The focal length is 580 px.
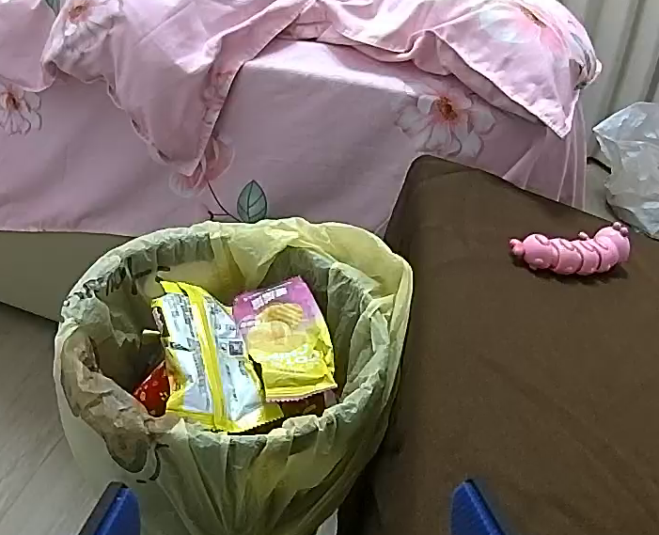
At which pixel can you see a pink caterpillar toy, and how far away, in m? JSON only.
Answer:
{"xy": [570, 248], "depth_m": 0.460}

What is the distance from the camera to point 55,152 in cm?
78.3

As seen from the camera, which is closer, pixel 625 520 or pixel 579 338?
pixel 625 520

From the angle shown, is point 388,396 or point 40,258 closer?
point 388,396

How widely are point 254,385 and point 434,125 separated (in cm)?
39.5

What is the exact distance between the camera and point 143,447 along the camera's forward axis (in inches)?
11.35

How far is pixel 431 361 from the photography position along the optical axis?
34.4 centimetres

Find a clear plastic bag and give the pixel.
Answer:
[641, 165]

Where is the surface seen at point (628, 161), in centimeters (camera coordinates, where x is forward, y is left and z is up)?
(169.0, -97.0, 37.3)

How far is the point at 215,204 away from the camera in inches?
29.80

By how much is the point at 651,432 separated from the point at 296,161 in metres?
0.502

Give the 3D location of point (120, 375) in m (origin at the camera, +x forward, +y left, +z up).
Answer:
(0.407, 0.156, -0.078)

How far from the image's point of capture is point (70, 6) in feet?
1.898

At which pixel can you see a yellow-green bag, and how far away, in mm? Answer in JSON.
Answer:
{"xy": [231, 409], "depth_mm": 353}

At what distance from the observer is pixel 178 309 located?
37.8 cm

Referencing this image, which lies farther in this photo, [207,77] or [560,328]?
[207,77]

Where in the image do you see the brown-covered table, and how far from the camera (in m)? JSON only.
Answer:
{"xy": [580, 409], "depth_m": 0.340}

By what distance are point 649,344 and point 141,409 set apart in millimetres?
389

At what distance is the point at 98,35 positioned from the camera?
1.900 feet

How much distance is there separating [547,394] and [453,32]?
41.7cm

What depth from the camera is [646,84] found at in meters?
2.070
